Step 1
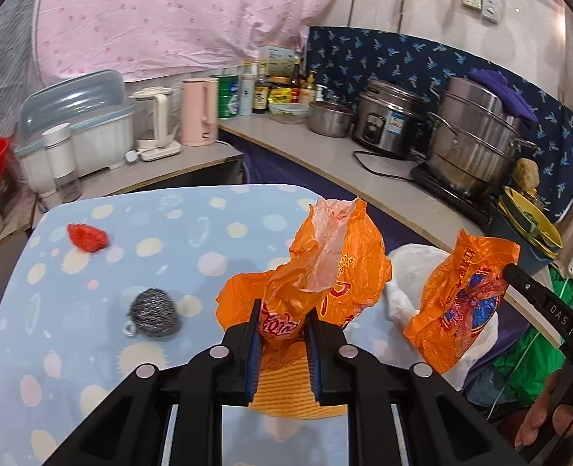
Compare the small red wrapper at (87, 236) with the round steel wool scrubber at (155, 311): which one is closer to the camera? The round steel wool scrubber
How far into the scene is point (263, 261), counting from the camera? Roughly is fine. 38 cm
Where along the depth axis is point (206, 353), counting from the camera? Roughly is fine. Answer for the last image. 7 cm
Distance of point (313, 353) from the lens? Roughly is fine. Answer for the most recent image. 8 cm
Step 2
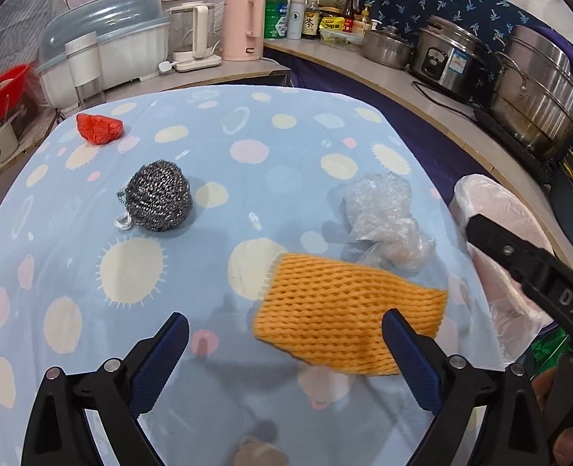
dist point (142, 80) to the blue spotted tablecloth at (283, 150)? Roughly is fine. 58 cm
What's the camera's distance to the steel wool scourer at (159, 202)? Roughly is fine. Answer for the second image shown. 17 cm
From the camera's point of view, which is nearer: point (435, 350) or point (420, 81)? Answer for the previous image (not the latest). Point (435, 350)
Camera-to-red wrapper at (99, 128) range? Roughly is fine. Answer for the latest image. 25 cm
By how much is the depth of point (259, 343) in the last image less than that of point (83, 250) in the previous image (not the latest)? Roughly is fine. 17 cm
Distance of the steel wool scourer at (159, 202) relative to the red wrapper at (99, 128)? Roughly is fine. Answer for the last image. 22 cm
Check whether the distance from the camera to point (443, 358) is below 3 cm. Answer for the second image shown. No
